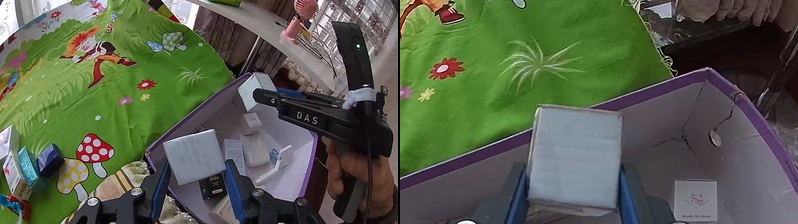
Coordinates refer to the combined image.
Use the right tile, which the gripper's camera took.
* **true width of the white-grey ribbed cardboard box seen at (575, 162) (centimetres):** 3.5
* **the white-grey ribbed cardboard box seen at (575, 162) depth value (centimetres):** 11.4
